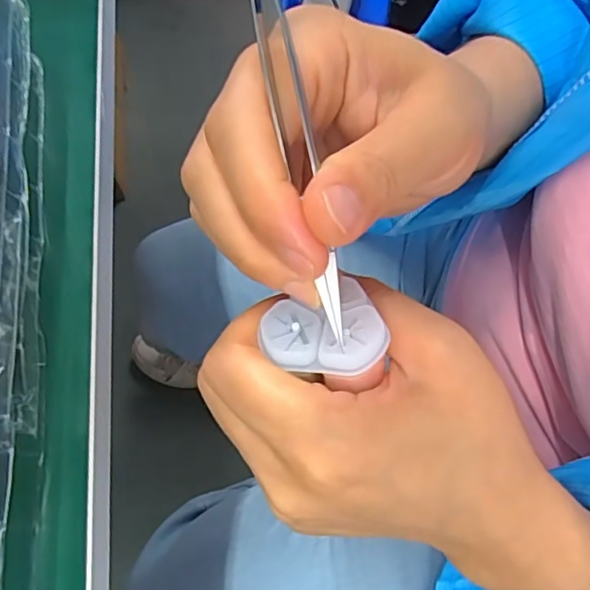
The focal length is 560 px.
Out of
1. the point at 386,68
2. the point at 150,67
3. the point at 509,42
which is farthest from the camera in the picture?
the point at 150,67

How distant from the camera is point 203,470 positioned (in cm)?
86.8

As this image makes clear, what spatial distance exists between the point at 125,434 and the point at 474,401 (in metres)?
0.798

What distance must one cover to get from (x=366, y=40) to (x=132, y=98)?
3.588 ft

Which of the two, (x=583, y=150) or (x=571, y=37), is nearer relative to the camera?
(x=583, y=150)

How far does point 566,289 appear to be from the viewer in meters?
0.210

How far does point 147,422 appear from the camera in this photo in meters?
0.889

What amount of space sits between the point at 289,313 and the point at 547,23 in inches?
6.93

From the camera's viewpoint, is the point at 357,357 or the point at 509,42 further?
the point at 509,42

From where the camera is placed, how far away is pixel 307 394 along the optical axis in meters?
0.151

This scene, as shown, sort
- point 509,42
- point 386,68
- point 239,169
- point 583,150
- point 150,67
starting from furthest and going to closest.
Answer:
point 150,67, point 509,42, point 583,150, point 386,68, point 239,169

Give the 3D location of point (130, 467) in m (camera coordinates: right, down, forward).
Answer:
(-0.249, 0.264, 0.847)

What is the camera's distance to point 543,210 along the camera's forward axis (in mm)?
220

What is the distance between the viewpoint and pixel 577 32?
0.239 m

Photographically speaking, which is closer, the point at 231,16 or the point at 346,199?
the point at 346,199

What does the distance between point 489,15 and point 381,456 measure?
0.639ft

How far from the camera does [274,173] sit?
0.137 m

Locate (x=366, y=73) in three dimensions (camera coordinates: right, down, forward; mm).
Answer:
(21, -62, 161)

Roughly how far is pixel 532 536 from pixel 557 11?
213mm

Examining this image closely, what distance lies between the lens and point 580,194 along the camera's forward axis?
0.203m

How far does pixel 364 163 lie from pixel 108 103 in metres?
0.180

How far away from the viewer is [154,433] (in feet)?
2.898

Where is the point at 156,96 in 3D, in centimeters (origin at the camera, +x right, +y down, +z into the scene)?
(-27.6, -39.7, 117.8)
